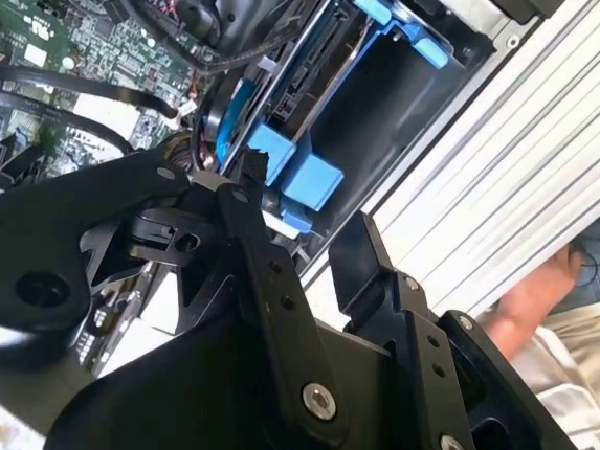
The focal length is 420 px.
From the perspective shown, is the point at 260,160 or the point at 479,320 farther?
the point at 479,320

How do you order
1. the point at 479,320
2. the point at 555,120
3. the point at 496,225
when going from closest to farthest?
the point at 555,120
the point at 496,225
the point at 479,320

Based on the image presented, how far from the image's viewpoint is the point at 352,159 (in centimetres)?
25.0

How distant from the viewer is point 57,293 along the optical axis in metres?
0.06

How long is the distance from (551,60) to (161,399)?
0.39 meters

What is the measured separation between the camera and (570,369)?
1.924 feet

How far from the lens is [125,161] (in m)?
0.10

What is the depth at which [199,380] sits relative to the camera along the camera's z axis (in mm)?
66

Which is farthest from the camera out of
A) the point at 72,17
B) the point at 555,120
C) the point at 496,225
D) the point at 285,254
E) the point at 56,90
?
the point at 496,225

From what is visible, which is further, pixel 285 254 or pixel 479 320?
pixel 479 320

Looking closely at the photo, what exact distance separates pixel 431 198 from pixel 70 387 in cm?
37.7

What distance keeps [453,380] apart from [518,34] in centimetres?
14.6

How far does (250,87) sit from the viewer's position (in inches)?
9.69

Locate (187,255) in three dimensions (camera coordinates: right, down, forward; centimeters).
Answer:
(-2.8, 0.8, 10.4)

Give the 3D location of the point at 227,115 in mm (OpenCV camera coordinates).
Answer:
(-41, -62, 234)

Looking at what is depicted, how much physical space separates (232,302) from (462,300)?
44.2cm

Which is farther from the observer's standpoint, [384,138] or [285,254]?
[384,138]

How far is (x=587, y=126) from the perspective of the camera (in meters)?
0.36

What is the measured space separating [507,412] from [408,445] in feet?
0.12

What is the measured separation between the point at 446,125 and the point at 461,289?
0.32m

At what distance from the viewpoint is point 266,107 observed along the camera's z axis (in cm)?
19.8

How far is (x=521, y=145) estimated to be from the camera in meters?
0.37

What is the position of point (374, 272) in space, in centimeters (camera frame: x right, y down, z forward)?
(2.2, 1.4, 12.6)
